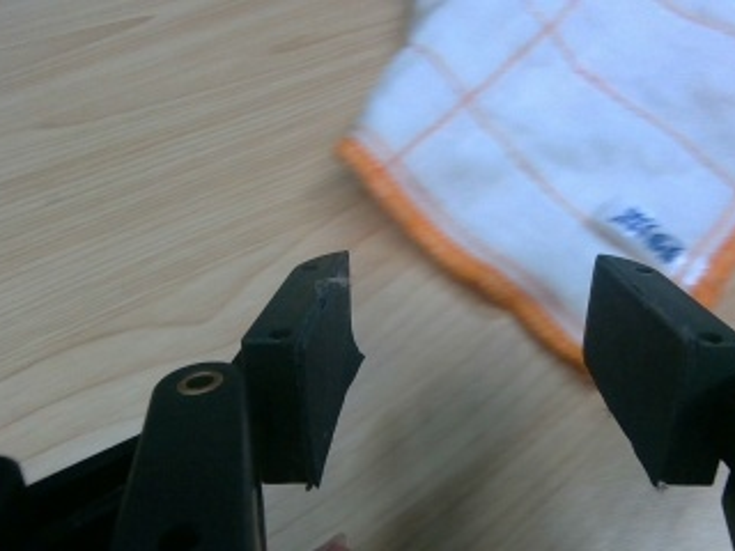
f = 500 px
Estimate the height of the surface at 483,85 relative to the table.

Roughly 1.0 inches

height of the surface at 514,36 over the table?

Roughly 1.2 inches

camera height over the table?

Roughly 5.0 inches

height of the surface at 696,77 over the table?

Roughly 0.7 inches

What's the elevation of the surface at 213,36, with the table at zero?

Roughly 0.0 inches

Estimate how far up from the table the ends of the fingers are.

Roughly 1.1 inches

